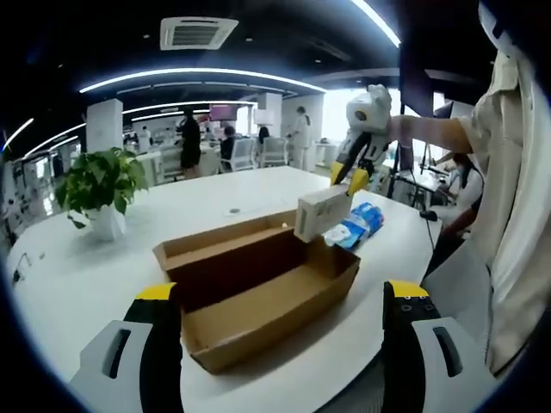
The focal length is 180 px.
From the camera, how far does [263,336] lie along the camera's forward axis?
0.596 feet

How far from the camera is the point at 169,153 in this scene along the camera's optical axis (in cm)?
250.7

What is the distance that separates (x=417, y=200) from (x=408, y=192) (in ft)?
1.350

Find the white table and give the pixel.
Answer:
(103, 267)

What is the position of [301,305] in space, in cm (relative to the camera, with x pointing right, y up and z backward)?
(2.4, -12.4, -20.1)

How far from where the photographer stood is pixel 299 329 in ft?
0.793

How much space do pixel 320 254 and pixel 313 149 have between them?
4.303m

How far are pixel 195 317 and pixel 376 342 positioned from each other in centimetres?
30.6

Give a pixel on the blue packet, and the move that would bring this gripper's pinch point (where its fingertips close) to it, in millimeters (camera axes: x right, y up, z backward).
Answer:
[360, 222], offset (237, -2, -387)

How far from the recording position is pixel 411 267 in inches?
14.37

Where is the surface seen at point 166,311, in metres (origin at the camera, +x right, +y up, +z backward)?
(-0.058, -0.053, -0.066)

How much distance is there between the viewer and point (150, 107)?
168.95 inches

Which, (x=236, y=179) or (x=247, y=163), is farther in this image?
(x=247, y=163)

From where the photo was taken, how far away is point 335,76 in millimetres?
3828

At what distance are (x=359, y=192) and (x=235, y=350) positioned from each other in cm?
90.9

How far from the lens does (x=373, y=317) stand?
0.831 feet

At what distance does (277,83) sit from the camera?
15.896ft

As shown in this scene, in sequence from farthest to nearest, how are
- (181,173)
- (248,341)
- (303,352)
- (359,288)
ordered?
1. (181,173)
2. (359,288)
3. (303,352)
4. (248,341)

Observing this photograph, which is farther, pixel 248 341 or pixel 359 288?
pixel 359 288
